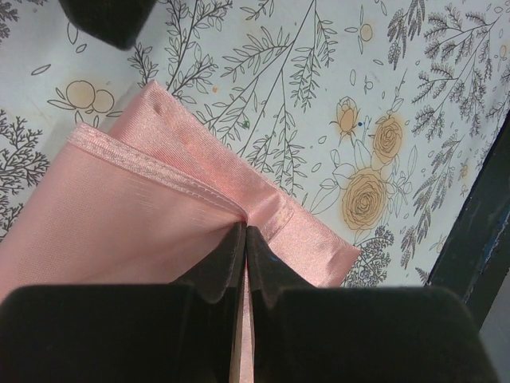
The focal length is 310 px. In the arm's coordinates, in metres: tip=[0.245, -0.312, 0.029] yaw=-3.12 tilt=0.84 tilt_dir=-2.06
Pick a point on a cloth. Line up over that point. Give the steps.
Cloth: at (133, 203)
Spot straight below the gripper: (236, 227)
Offset right in the image ≈ -0.050 m
Offset up in the image ≈ 0.018 m
Image right, in the arm's axes = (cos(yaw), sin(yaw)) = (cos(-3.12), sin(-3.12)) = (-1.000, -0.022)
Image up, in the arm's axes = (-sin(yaw), cos(yaw)) = (0.022, -1.000)
Move = offset right × image right + offset up × image up = -0.050 × (-1.000, -0.022) + 0.018 × (0.022, -1.000) = (0.050, -0.017) m
Target = tip + move = (0.245, -0.312) + (0.050, -0.017) = (0.295, -0.329) m
Length of the move = √(0.050² + (-0.017)²) = 0.053 m
Already lined up (within 0.02 m)? 0.053 ≥ 0.02, so no
